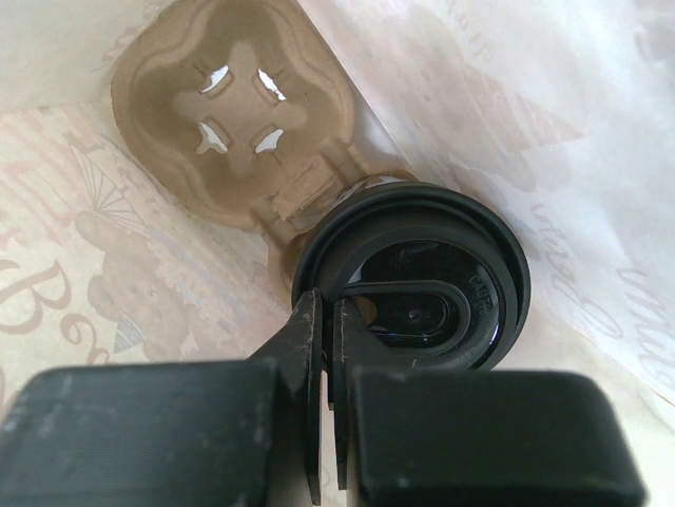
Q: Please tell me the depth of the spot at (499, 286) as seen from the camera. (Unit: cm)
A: 14.1 cm
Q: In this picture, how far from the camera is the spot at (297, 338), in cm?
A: 9.8 cm
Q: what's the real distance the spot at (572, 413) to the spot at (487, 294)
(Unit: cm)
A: 11.6 cm
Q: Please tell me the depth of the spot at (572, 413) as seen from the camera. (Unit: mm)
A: 32 mm
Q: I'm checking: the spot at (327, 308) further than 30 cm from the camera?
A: no
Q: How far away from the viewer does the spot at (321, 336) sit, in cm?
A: 9.9 cm
